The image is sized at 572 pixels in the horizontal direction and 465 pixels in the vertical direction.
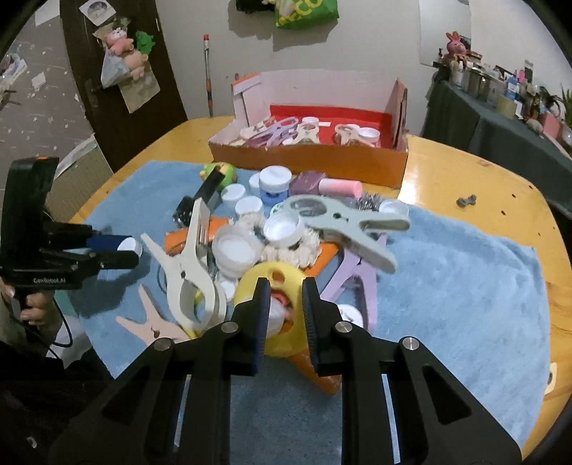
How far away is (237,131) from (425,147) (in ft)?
1.138

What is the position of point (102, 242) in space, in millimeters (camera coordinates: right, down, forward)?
(-193, 15, 176)

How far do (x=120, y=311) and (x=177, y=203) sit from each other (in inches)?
6.43

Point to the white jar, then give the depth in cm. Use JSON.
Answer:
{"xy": [129, 244], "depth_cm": 18.5}

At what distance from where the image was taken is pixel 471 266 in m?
0.157

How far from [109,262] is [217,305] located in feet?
0.373

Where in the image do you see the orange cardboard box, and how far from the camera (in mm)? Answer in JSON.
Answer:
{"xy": [307, 161], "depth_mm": 258}

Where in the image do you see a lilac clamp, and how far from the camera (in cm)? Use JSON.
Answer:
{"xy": [369, 287], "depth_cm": 15.0}

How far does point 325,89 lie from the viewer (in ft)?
1.190

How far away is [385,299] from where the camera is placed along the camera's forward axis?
0.519ft

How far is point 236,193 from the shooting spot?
0.836 ft

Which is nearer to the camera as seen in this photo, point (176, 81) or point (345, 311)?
point (345, 311)

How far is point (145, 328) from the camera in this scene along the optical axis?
5.71 inches

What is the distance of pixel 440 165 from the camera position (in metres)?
0.282

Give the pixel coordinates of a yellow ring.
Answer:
(275, 281)

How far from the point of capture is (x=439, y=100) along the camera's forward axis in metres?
0.716

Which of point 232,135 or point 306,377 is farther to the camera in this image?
point 232,135

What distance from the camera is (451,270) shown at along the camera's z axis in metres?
0.161

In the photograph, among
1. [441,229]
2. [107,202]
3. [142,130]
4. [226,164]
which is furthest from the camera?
[142,130]

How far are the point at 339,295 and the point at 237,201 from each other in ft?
0.509

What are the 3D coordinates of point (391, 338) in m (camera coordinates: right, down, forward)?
(0.080, 0.082, 0.136)

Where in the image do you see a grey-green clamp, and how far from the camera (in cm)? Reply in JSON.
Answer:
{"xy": [343, 224], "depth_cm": 17.2}
